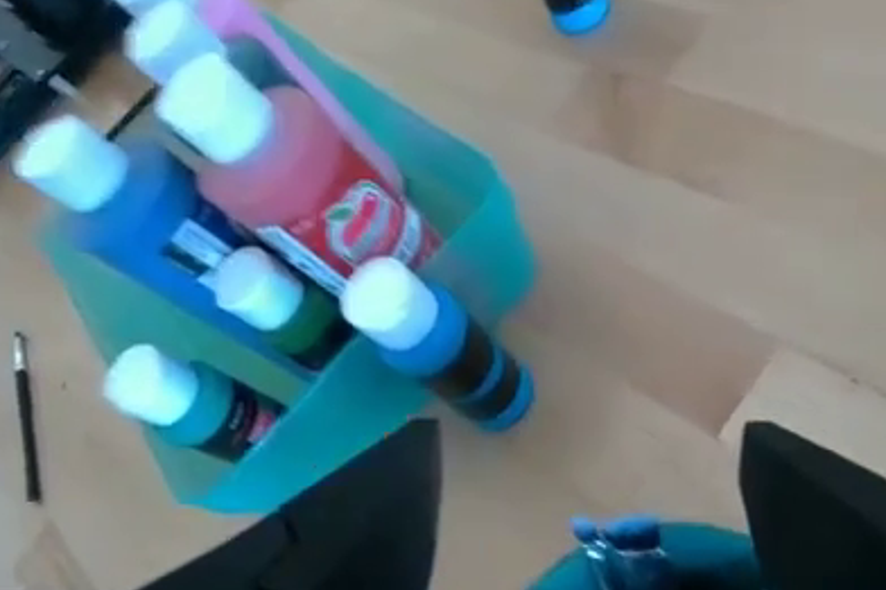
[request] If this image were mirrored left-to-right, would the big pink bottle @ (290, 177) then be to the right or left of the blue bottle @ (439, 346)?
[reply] Right.
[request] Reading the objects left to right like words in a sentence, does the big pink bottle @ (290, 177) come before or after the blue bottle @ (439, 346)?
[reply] Before.
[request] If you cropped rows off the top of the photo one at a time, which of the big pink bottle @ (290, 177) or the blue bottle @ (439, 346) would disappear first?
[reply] The big pink bottle.
